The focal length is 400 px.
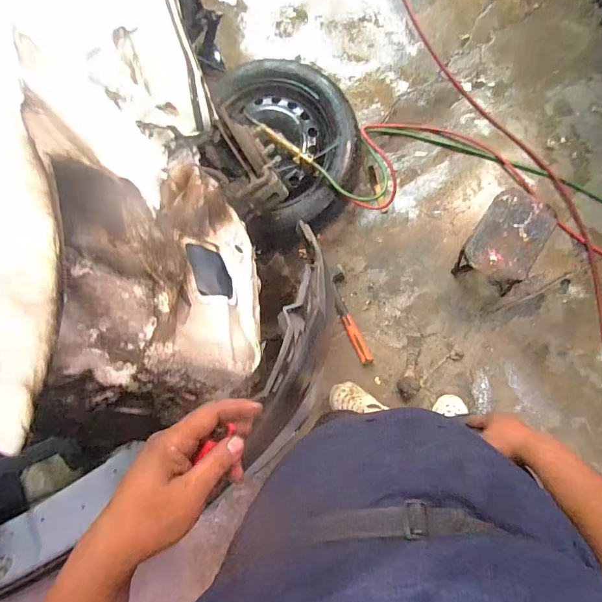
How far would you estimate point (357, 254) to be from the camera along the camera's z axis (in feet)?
4.751

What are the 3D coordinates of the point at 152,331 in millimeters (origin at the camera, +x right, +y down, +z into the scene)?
(-184, 41, 535)

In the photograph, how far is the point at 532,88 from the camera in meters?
1.346

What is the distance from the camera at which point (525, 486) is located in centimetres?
34.2

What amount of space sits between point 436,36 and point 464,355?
1.163 metres

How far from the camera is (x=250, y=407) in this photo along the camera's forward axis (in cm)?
38.3

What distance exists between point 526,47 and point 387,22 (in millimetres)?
510

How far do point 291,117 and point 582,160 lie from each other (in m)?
1.022

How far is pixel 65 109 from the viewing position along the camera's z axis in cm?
58.4

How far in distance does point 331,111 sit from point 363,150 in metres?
0.182

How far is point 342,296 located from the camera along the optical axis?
1411 millimetres

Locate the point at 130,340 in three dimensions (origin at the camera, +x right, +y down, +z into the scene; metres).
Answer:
(-0.209, 0.051, 0.530)

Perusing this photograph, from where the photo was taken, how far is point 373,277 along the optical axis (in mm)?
1420

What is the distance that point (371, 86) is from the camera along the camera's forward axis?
1.500 metres

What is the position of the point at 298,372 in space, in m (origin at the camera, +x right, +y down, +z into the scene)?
(-0.001, 0.139, 0.781)

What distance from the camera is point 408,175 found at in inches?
56.70

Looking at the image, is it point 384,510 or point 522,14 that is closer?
point 384,510

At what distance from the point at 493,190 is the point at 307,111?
0.697 metres

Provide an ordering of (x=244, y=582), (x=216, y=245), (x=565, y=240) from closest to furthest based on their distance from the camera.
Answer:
(x=244, y=582) → (x=216, y=245) → (x=565, y=240)

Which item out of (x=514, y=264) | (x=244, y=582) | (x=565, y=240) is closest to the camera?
(x=244, y=582)

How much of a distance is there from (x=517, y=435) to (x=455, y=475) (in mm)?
284

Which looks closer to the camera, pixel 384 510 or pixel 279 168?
pixel 384 510
